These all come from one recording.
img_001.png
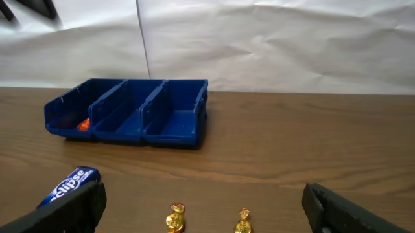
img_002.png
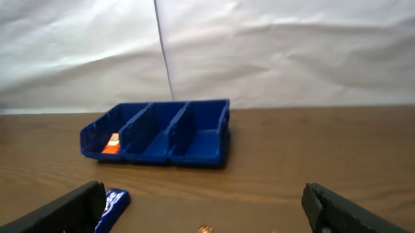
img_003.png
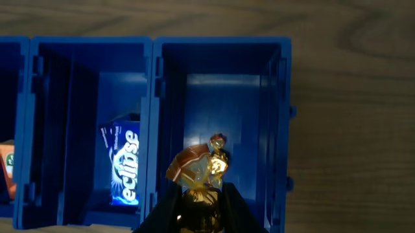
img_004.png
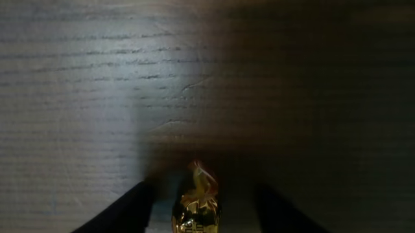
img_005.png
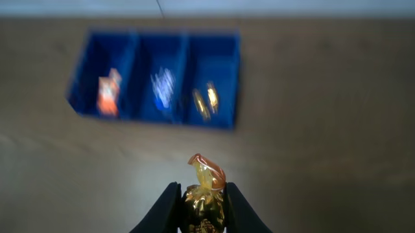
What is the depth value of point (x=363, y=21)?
About 17.7 in from the camera.
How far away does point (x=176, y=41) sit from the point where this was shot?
Depth: 15.9 in.
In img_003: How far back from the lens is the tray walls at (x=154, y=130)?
Estimated at 6.1 in.
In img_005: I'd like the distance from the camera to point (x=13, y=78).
Maybe 19.9 in.
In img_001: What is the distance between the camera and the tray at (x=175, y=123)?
Somewhere near 18.5 in.
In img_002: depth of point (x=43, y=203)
About 14.8 in.
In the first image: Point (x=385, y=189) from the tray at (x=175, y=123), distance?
Estimated: 14.8 in.
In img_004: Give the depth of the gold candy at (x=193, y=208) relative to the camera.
3.2 in from the camera.
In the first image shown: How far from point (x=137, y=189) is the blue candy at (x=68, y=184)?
~3.7 in
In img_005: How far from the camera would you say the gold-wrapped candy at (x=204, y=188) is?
It's about 3.4 in away.
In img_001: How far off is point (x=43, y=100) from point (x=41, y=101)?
I'd say 0.2 in.
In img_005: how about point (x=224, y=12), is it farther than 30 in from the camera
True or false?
False.
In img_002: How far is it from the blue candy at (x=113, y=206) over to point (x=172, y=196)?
~3.5 in
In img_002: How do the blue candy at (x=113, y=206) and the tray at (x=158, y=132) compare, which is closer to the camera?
The blue candy.
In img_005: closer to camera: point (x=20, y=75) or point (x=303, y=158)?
Point (x=303, y=158) is nearer the lens.
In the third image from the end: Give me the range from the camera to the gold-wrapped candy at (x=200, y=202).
The gold-wrapped candy at (x=200, y=202) sits about 3.1 in away.
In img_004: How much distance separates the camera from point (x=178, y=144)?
3.5 in or so.
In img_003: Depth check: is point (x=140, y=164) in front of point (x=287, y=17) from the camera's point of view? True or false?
True.
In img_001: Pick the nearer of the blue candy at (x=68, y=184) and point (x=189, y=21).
The blue candy at (x=68, y=184), I think.
